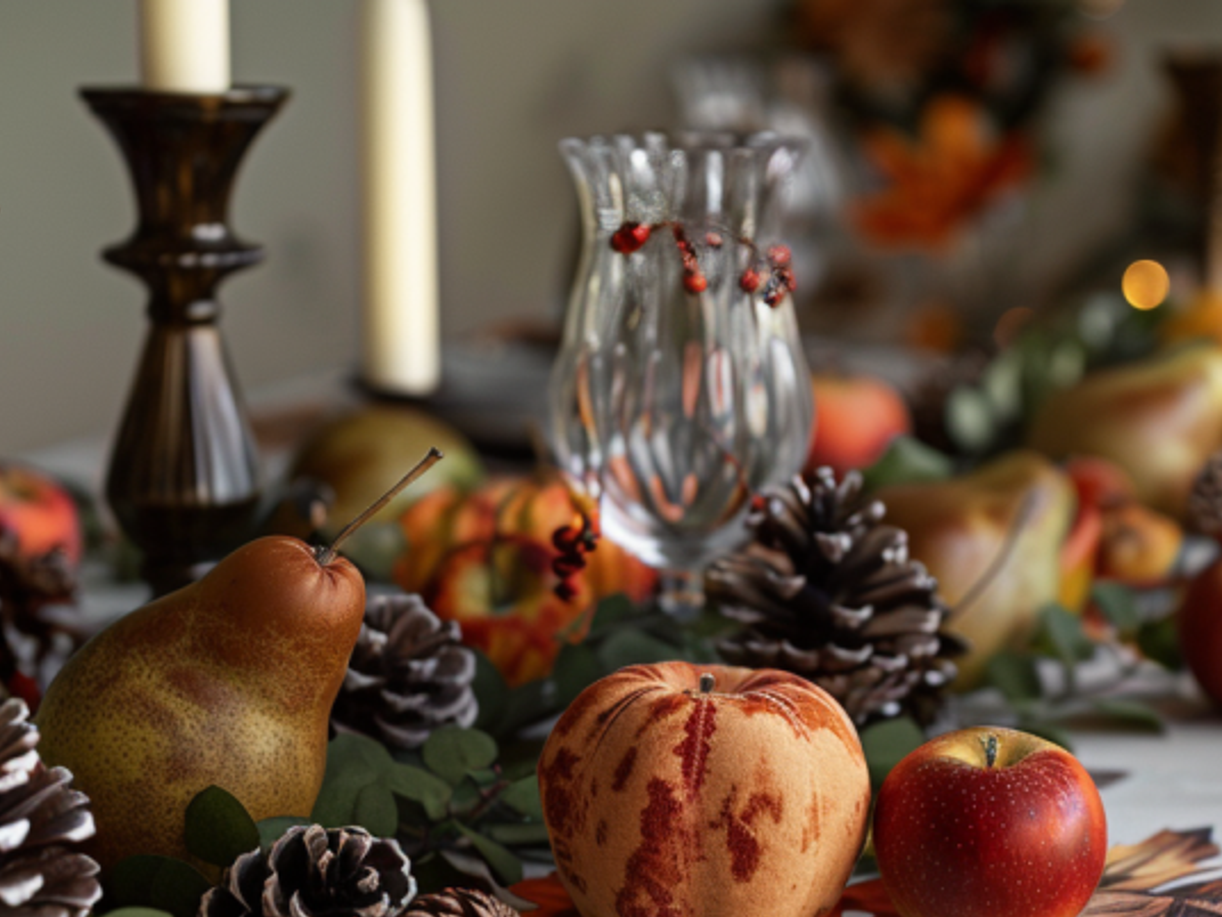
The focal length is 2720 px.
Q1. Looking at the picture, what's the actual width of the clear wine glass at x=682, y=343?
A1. 7.5 centimeters

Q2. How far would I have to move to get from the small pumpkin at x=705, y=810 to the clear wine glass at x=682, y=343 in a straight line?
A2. 20.8 centimeters

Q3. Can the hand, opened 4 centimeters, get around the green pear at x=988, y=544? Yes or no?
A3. no

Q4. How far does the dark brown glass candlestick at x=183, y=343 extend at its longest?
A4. 16.3 centimeters

